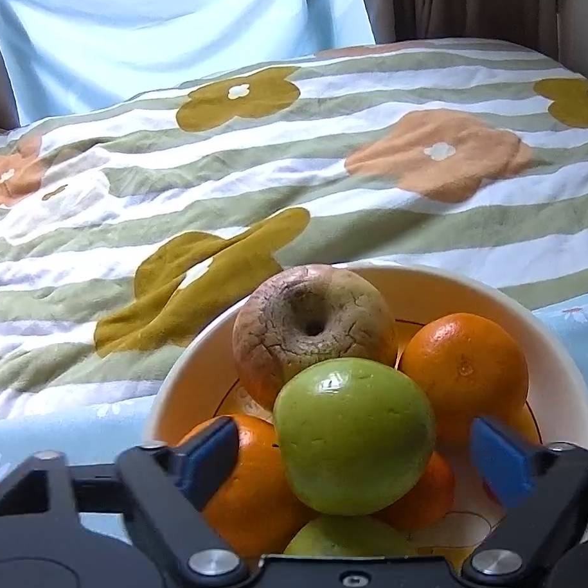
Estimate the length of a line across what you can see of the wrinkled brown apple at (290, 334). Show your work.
Actual span ≈ 6.8 cm
Edge pixels: (234, 355), (385, 301)
Span in the image = √((385 − 234)² + (355 − 301)²) = 160 px
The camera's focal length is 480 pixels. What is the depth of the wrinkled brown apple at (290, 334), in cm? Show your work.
Depth = focal length × actual span ÷ span in the image = 480 × 6.8 ÷ 160 = 20.4 cm
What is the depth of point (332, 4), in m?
1.214
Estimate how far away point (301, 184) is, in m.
0.694
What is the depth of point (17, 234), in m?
0.715
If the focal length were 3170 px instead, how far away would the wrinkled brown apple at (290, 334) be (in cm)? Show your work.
Depth = focal length × actual span ÷ span in the image = 3170 × 6.8 ÷ 160 = 134.7 cm
